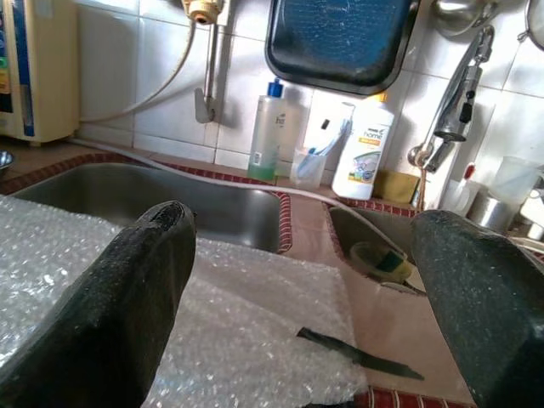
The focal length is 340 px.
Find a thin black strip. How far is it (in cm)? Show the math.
Pixel: (357, 354)
Edges: (297, 332), (423, 380)
Size in pixels = sqrt((423 - 297)^2 + (380 - 332)^2) = 135 px
Physical size ≈ 11.5 cm
Depth = focal length * physical size / size in pixels = 340 * 11.5 / 135 = 29.0 cm
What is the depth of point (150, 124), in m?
0.773
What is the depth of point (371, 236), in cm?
71.7
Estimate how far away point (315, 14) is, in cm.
62.9
